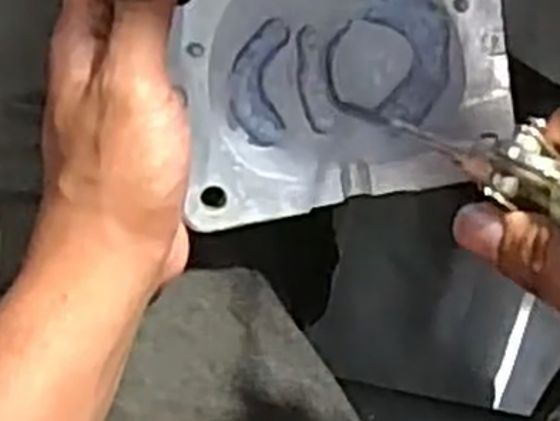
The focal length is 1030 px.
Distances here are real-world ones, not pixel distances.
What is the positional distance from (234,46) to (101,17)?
0.050 meters

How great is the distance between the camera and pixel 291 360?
453 millimetres

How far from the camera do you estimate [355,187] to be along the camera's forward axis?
420mm

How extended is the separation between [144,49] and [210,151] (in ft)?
0.188

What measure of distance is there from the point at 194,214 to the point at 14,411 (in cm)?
10.3

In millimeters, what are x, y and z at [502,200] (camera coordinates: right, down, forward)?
(58, -3, 268)

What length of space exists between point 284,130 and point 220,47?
0.041m

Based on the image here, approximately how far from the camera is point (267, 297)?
0.467 metres

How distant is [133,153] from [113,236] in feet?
0.099

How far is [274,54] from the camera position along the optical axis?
404 mm

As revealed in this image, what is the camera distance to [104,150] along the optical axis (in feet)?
1.201

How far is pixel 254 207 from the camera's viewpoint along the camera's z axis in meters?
0.413

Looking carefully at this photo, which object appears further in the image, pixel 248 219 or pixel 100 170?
pixel 248 219

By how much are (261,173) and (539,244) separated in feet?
0.566

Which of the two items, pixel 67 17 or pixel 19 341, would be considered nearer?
pixel 19 341

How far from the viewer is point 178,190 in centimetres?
37.5

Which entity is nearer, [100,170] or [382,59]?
[100,170]

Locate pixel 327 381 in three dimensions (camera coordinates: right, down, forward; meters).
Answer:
(0.021, 0.076, 0.465)

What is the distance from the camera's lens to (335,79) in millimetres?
409

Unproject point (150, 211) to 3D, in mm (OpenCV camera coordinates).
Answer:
(-45, 0, 368)

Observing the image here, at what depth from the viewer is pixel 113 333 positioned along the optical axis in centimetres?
37.3
